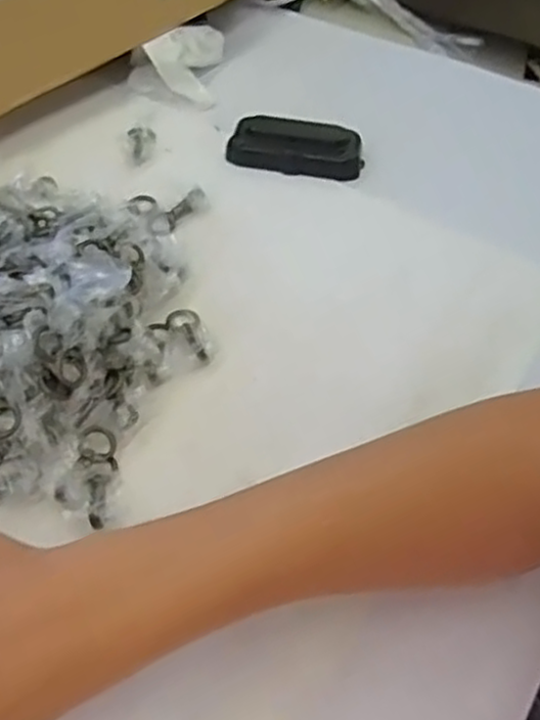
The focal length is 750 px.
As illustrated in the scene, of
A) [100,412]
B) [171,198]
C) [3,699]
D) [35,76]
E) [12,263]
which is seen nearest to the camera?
[3,699]

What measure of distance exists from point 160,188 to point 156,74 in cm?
14.6

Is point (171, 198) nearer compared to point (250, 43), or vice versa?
point (171, 198)

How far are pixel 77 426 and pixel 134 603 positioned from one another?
0.143m

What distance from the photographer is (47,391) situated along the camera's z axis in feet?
1.441

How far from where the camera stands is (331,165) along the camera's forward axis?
1.939ft

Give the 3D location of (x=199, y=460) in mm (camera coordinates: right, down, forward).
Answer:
(-41, 58, 441)

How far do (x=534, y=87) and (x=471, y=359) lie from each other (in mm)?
308

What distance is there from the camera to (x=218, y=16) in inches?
29.40

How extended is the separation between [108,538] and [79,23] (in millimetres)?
496

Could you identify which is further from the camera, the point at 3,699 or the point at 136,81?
the point at 136,81

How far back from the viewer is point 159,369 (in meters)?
0.471

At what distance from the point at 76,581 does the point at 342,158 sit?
1.285 feet

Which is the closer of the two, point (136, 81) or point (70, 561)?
point (70, 561)

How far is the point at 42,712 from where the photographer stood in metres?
0.306

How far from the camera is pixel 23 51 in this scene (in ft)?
2.074

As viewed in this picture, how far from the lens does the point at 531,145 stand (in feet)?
2.000

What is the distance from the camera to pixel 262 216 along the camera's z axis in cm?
57.6

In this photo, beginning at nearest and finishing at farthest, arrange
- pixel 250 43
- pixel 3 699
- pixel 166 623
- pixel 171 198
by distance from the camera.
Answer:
1. pixel 3 699
2. pixel 166 623
3. pixel 171 198
4. pixel 250 43

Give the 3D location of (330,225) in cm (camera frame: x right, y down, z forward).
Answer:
(4.7, -10.5, 57.9)

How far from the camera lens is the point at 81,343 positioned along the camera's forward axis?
0.441 metres

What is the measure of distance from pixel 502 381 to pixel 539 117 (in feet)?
0.933

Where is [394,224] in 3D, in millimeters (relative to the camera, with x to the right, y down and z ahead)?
(96, -106, 583)
